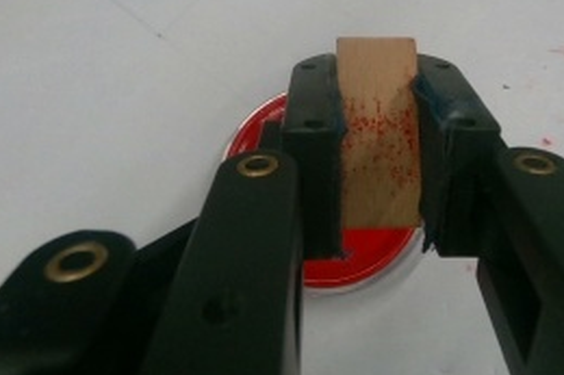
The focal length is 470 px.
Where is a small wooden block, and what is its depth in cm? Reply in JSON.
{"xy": [376, 61], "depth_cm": 10.7}
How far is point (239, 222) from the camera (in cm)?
6.5
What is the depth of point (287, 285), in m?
0.055
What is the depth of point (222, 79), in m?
0.202
